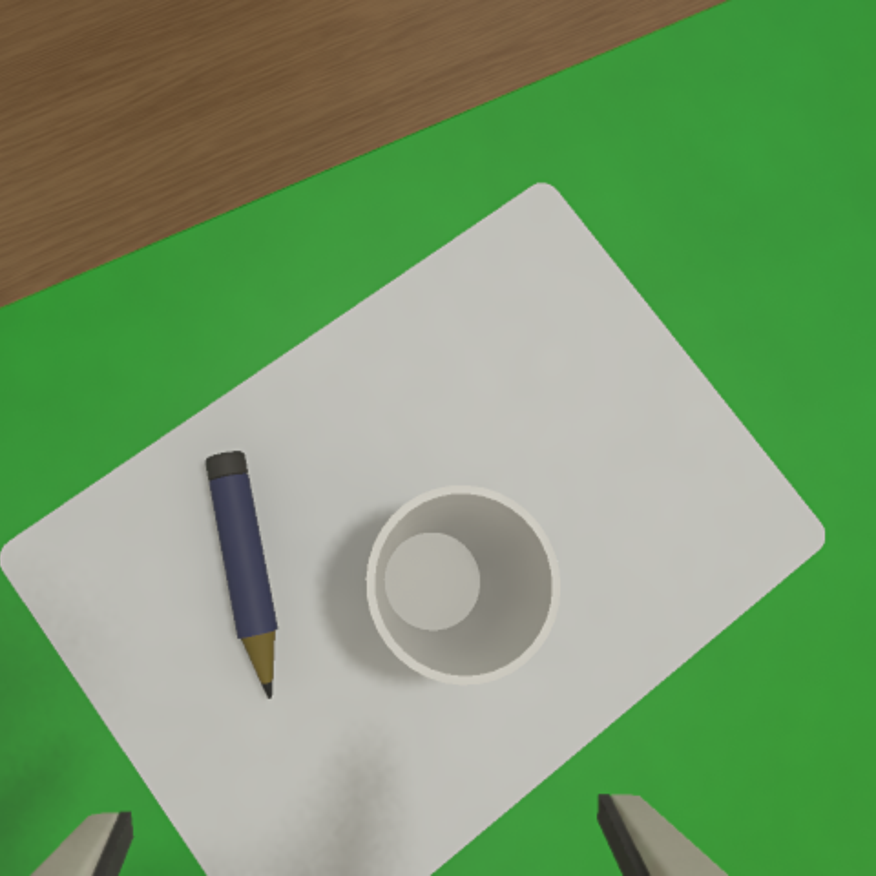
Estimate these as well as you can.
fingers-to-point at x=831, y=402 vertical offset, gripper frame: 46mm up.
end effector line-up move for the point at x=479, y=473: 57mm right, 17mm up.
the marker seen at x=243, y=561 lateral offset from jaws: 49mm left.
the cup seen at x=462, y=584 forward offset from the fingertips along the tool axis: 194mm.
the cup seen at x=462, y=584 sideways correction: 47mm right.
